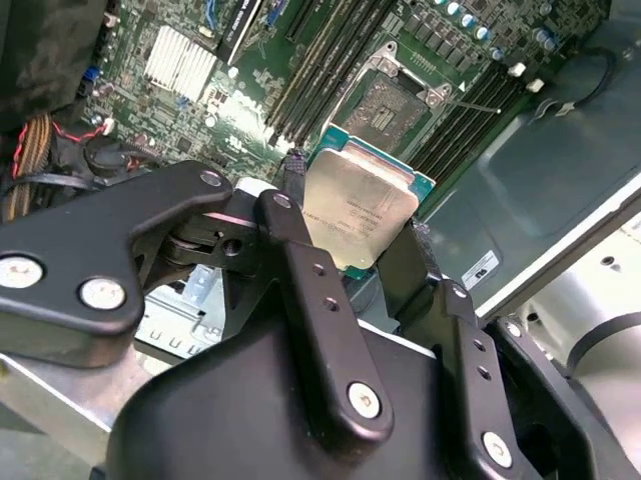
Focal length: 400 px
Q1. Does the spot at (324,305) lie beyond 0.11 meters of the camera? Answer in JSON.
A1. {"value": false}

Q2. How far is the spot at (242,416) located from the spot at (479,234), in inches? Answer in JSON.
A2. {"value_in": 10.9}

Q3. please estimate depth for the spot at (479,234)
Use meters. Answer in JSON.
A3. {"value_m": 0.299}

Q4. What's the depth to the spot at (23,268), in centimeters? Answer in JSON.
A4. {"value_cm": 5.8}

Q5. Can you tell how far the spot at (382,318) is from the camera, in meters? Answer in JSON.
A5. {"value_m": 0.358}

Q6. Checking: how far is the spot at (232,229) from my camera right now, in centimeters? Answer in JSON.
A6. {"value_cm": 10.1}

